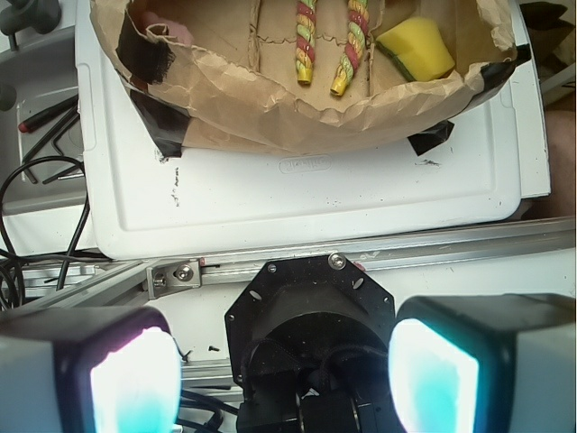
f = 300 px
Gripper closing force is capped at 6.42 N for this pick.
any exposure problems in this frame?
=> Yes, the two glowing areas near the bottom corners are blown out to white and cyan.
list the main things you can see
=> paper bag, striped twisted sticks, yellow block, white lid, metal rails, black mount, cables, hand tools
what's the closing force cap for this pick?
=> 6.42 N
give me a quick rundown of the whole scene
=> An open brown paper bag patched with black tape sits on a white plastic lid or bin, with a couple of colorful twisted sticks and a yellow block inside. Below it are metal rails and a black mount, with two brightly glowing gripper fingers at the bottom corners. Cables and some hand tools are off to the left.
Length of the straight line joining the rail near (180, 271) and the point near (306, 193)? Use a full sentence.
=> The segment joining the rail near (180, 271) and the point near (306, 193) has a length of 13.7 cm.
